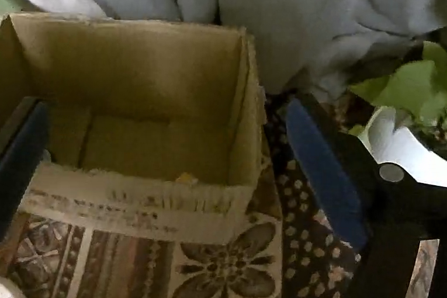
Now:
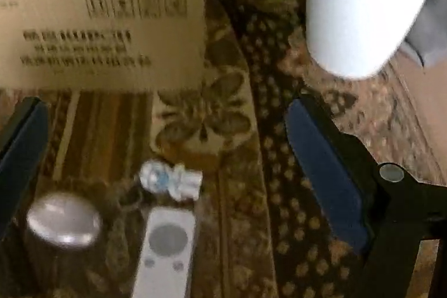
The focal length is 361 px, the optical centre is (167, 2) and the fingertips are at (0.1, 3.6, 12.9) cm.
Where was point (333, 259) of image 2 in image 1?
out of view
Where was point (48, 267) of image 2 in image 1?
out of view
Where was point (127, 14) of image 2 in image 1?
[155, 205]
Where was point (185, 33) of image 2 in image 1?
[222, 221]
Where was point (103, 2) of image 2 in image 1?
[127, 195]
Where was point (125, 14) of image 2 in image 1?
[153, 205]
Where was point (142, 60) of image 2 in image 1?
[168, 228]
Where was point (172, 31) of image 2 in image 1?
[207, 220]
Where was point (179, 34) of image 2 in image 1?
[215, 222]
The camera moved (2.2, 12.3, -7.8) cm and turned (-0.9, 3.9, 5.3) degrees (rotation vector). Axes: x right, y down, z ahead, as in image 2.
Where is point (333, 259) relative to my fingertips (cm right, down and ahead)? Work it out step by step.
In image 1: out of view, so can't triangulate
Depth by eye ≈ 20.4 cm
Right of the camera ≈ 12.9 cm
Down from the camera ≈ 20.0 cm
Offset = (right, down, depth) − fingertips = (12.9, 20.0, 20.4) − (0.1, 3.6, 12.9) = (12.8, 16.4, 7.5) cm
Between the fingers? no
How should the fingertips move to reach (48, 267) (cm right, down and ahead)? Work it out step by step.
In image 1: out of view, so can't triangulate
Depth by eye ≈ 21.4 cm
Right of the camera ≈ -9.3 cm
Down from the camera ≈ 20.8 cm
Offset = (right, down, depth) − fingertips = (-9.3, 20.8, 21.4) − (0.1, 3.6, 12.9) = (-9.4, 17.2, 8.5) cm
Between the fingers? no
